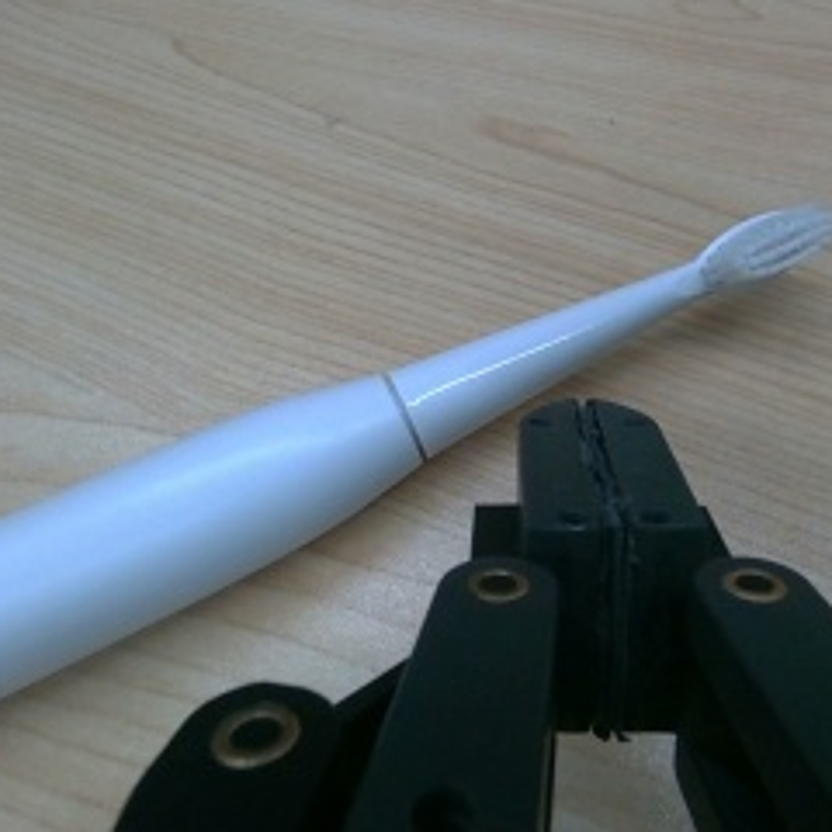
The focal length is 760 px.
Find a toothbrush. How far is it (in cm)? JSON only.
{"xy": [216, 483], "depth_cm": 11.7}
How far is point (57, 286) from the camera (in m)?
0.160
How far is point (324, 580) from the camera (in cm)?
12.6
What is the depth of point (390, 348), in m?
0.146
